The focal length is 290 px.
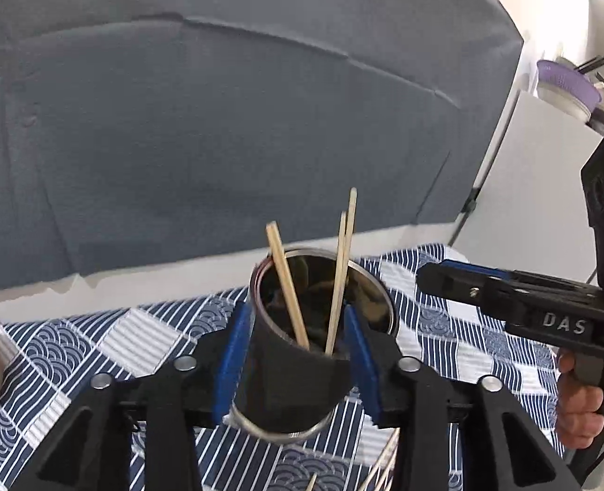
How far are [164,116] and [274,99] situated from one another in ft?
0.422

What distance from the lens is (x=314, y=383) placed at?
16.9 centimetres

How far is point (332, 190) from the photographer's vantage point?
0.456 meters

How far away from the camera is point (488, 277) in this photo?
0.125 m

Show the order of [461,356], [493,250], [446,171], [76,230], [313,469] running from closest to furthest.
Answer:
[313,469] → [76,230] → [461,356] → [446,171] → [493,250]

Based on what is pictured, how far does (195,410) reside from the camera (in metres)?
0.063

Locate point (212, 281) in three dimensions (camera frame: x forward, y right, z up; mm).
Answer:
(415, -133, -54)

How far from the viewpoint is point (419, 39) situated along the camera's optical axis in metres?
0.338

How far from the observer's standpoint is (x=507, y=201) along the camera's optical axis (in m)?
0.700

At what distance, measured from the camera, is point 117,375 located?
236 mm

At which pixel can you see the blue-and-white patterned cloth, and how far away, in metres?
(76, 354), 0.230 metres

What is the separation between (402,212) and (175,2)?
1.882ft

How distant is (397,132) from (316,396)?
424 millimetres

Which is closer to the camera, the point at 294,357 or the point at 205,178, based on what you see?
the point at 294,357

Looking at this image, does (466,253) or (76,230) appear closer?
(76,230)

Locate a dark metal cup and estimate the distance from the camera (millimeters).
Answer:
(296, 354), 154 millimeters

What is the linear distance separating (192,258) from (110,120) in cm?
22.7

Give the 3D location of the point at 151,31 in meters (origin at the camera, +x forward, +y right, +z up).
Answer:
(0.188, -0.141, 0.200)

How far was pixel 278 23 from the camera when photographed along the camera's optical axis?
24.5 cm
